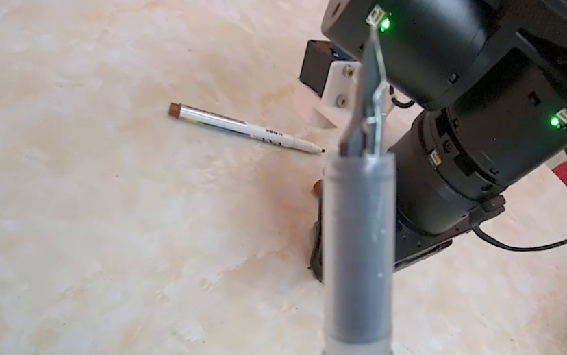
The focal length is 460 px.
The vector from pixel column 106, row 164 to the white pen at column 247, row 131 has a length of 4.4 in.
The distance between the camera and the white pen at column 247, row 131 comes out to 15.6 in.
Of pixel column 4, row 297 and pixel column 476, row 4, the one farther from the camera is pixel column 4, row 297.
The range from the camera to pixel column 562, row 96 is 7.0 in.
